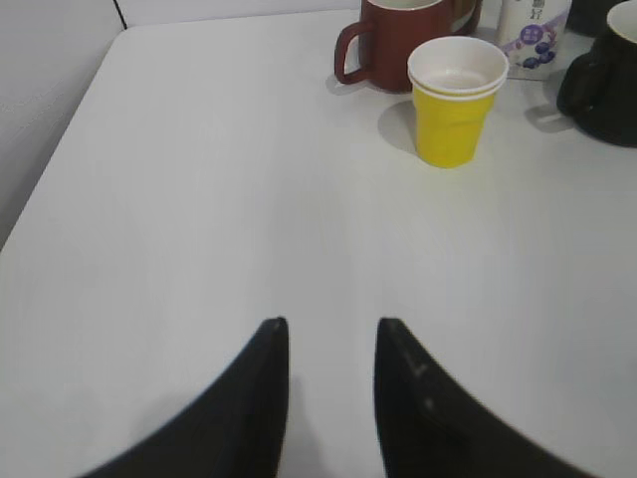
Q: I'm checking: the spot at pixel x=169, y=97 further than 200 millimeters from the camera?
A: Yes
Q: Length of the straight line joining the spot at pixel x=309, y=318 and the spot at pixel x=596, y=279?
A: 192 millimeters
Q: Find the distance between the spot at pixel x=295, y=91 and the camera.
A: 500 millimeters
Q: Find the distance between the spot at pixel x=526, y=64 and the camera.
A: 466 millimeters
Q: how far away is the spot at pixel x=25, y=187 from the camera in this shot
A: 506 millimeters
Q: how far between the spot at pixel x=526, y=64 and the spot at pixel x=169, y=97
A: 353 millimeters
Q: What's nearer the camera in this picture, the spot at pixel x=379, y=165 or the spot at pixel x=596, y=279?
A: The spot at pixel x=596, y=279
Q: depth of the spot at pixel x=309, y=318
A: 324 millimeters
